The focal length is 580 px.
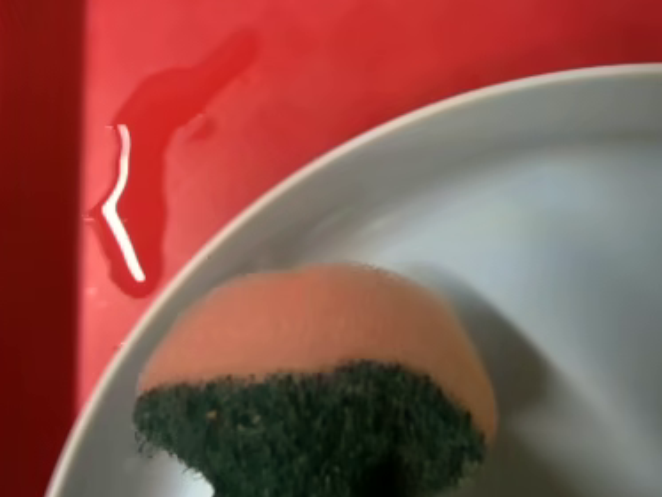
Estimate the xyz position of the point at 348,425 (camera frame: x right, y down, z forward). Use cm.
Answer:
(0.2, 2.2, 7.2)

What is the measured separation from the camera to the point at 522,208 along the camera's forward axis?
0.101 metres

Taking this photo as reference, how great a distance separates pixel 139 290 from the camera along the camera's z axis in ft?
0.371

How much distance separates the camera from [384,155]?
0.329 ft

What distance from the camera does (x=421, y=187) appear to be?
0.336 feet

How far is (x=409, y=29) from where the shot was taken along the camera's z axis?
0.111m

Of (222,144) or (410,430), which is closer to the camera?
(410,430)

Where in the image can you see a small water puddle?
[151,169]

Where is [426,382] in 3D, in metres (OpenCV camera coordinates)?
(0.013, 0.018, 0.079)

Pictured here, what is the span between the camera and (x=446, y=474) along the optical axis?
3.29 inches

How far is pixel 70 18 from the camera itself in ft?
0.383

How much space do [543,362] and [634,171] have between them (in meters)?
0.036

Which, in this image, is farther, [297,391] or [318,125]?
[318,125]

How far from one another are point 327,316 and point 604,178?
5.6cm

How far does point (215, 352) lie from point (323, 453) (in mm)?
20

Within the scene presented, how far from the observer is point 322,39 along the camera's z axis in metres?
0.113

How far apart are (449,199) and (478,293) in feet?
0.057

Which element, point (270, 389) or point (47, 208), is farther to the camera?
point (47, 208)
